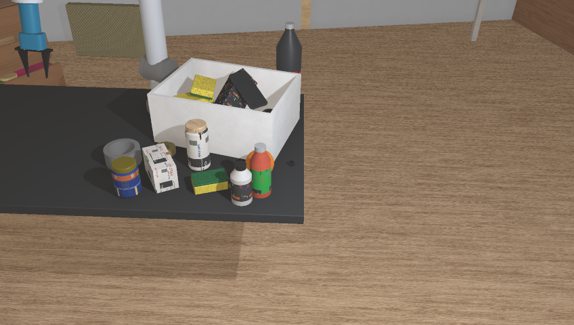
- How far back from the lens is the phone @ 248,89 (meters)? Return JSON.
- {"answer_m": 1.5}
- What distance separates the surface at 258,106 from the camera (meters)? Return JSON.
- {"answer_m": 1.5}
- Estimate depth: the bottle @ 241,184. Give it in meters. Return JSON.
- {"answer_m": 1.3}
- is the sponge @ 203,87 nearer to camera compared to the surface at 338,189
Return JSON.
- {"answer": true}
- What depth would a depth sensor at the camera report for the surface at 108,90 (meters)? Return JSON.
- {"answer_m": 1.9}
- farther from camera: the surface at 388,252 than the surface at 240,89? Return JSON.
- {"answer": true}
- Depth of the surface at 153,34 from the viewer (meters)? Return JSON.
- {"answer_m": 1.6}
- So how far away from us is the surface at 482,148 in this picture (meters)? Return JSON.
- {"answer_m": 2.7}
